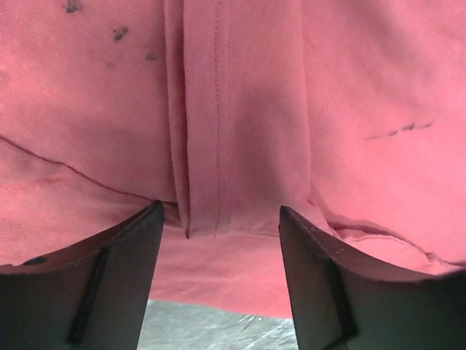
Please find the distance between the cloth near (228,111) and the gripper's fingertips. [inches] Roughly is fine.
The distance from the fingertips to the cloth is 2 inches.
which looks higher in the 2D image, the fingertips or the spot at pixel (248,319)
The fingertips are higher in the 2D image.
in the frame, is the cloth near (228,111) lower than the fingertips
No.
